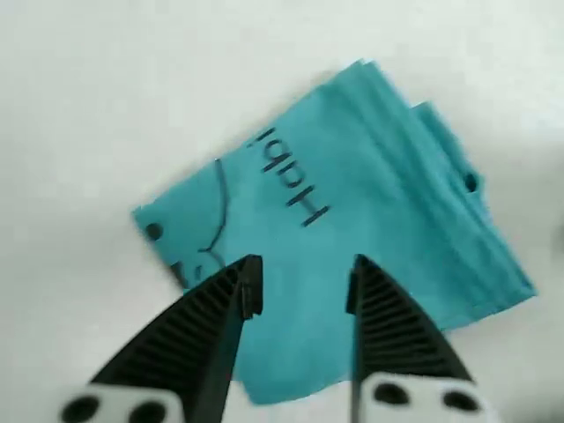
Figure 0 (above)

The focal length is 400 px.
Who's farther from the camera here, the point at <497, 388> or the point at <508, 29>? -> the point at <497, 388>
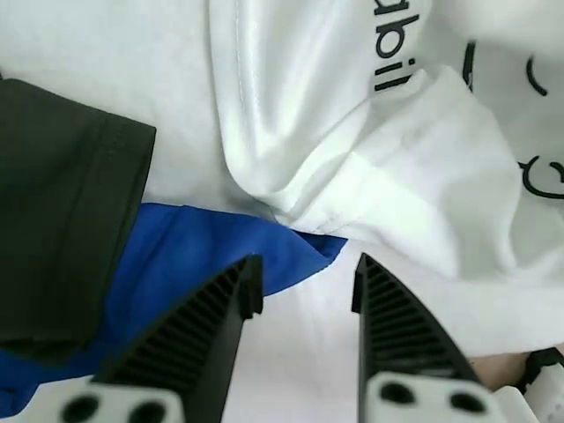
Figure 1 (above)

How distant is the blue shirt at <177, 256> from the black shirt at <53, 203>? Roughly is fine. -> 46mm
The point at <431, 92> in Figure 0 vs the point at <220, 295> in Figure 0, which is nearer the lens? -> the point at <220, 295> in Figure 0
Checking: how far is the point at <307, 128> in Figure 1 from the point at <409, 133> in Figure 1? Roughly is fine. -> 39mm
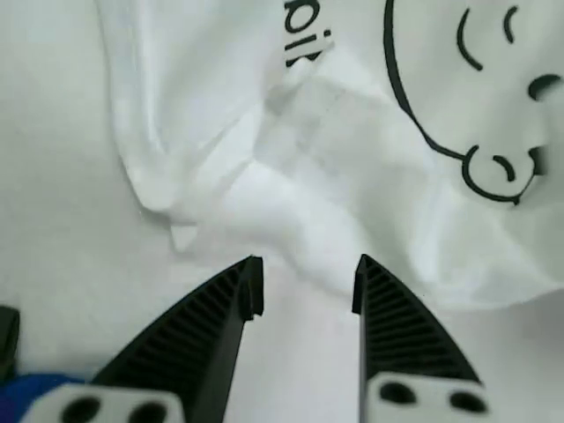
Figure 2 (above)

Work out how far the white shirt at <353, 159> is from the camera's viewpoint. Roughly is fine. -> 146mm
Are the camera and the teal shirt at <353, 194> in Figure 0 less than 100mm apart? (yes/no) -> no
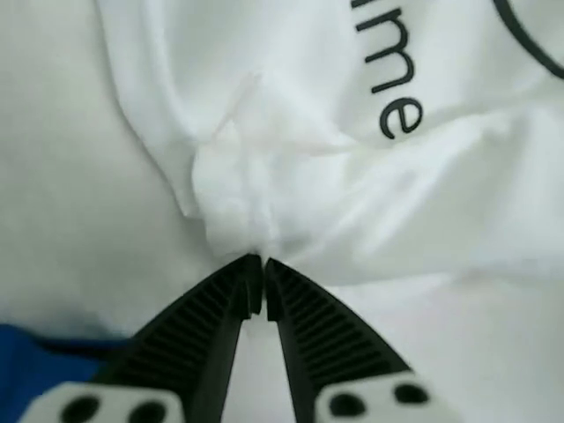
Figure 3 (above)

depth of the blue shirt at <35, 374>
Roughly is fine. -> 124mm
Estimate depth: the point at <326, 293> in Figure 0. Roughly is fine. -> 226mm
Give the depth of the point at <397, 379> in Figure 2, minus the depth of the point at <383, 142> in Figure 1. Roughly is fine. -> -81mm
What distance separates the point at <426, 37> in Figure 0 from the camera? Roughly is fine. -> 201mm
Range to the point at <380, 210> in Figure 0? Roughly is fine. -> 217mm
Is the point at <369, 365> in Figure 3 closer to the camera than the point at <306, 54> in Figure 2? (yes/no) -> yes
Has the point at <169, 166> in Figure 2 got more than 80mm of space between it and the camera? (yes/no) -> yes
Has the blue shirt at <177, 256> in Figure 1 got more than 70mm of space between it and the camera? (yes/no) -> yes
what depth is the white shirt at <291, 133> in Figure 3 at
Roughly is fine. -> 120mm
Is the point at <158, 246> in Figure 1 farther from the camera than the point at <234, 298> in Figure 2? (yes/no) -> yes
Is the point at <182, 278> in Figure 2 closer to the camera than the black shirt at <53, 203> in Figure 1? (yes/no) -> no
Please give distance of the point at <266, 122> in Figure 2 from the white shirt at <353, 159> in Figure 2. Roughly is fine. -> 34mm
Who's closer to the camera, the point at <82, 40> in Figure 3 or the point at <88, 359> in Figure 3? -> the point at <82, 40> in Figure 3
